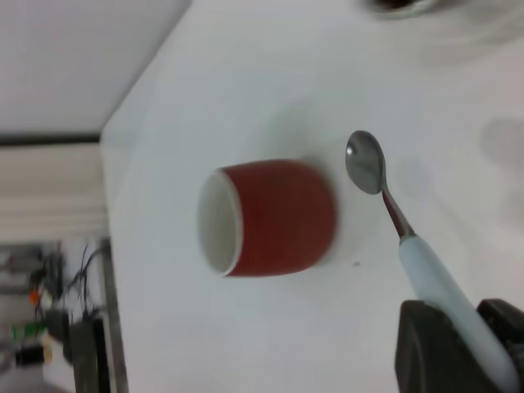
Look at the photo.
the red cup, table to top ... 89 millimetres
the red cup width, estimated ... 108 millimetres
